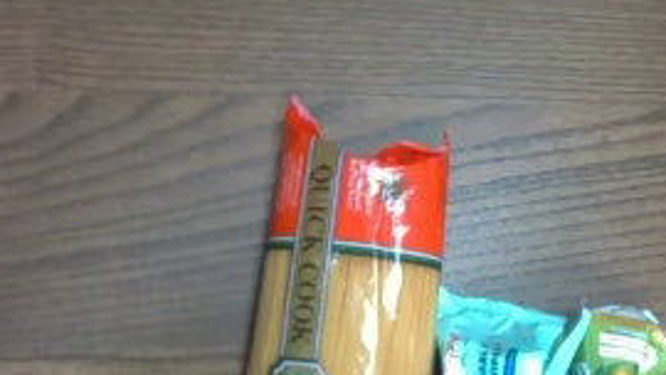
How far from the camera would you say the point at [312, 114] is in mm? -> approximately 413 millimetres
the depth at the point at [386, 40] in mm? -> approximately 424 millimetres
Give the 3D distance separating the point at [75, 252] and the point at [312, 114]. In mm, please. -> approximately 125 millimetres
camera to the point at [622, 334] longer than camera to the point at [99, 16]? Answer yes or no. -> no
I want to know how far the point at [99, 16] is from the point at [622, 334]. In mm, please. -> approximately 289 millimetres
